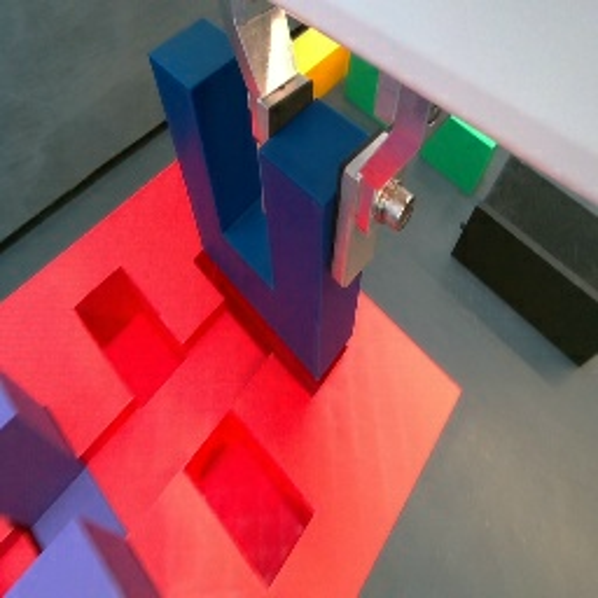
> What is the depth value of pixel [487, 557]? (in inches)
9 in
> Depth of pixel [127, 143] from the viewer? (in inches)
13 in
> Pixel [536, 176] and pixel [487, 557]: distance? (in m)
0.24 m
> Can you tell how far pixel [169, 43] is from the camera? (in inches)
6 in
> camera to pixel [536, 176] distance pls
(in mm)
321 mm
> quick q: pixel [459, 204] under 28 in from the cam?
yes
